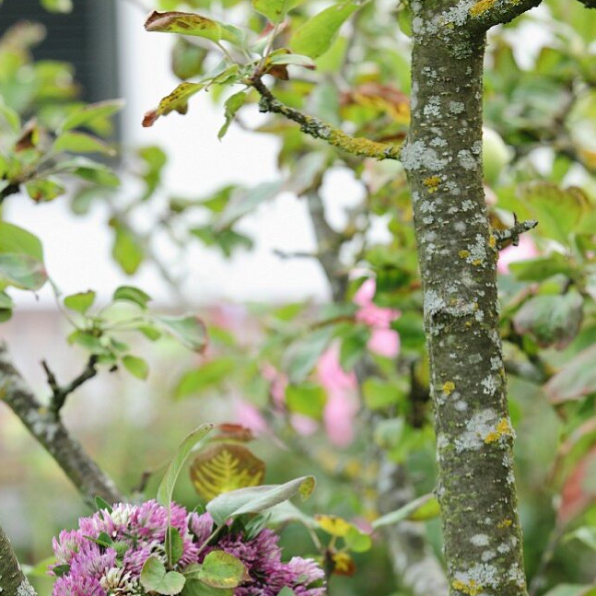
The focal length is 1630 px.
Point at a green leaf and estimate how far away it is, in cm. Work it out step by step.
Pixel: (257, 498)
Opposite edges: (209, 511), (315, 483)
Span in the image = sqrt((315 - 209)**2 + (511 - 483)**2) = 110 px
Actual span ~ 6.6 cm
Distance = focal length * actual span / span in the image = 1630 * 6.6 / 110 = 97.8 cm
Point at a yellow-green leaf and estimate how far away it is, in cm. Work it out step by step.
Pixel: (225, 470)
Opposite edges: (190, 476), (263, 462)
Span in the image = sqrt((263 - 190)**2 + (476 - 462)**2) = 74 px
Actual span ~ 5.2 cm
Distance = focal length * actual span / span in the image = 1630 * 5.2 / 74 = 114.5 cm
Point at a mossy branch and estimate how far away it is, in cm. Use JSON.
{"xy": [44, 421], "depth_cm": 126.0}
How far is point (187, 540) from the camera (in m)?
0.955
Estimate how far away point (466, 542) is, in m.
0.948
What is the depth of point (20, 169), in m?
1.234
